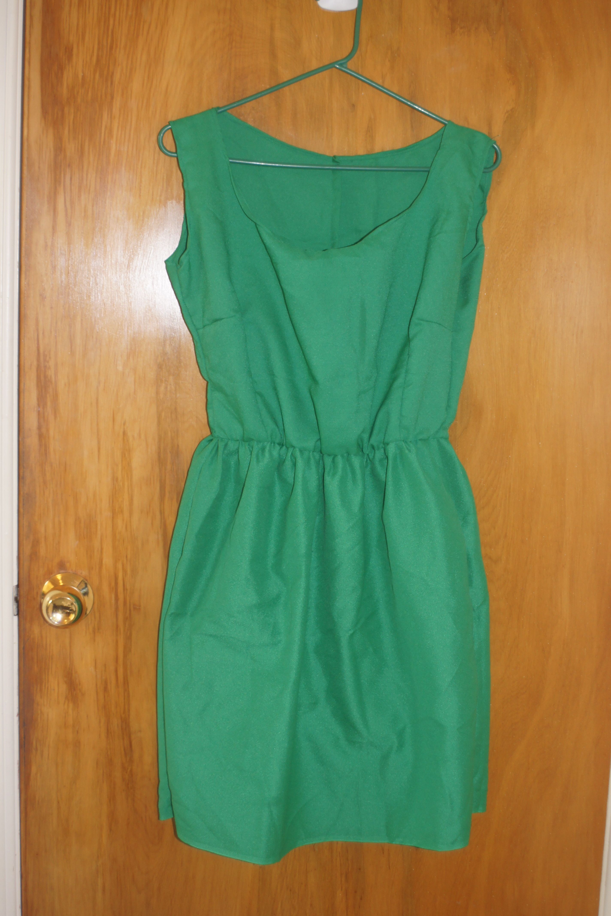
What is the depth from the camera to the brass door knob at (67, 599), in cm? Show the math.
Opposite edges: (65, 572), (65, 626)
Real size across the view ~ 6.7 cm
Size in pixels = 626 - 572 = 54 px
Focal length ~ 1320 px
Depth = focal length * real size / size in pixels = 1320 * 6.7 / 54 = 163.8 cm
